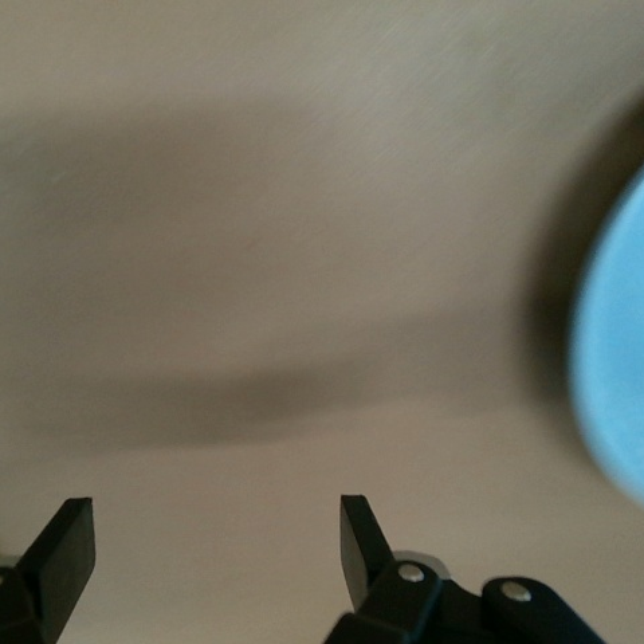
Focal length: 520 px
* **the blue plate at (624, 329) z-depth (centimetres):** 19.0
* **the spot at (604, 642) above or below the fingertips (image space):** below
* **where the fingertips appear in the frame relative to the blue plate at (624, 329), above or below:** below
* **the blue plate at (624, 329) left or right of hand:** right
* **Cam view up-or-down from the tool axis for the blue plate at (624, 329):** up
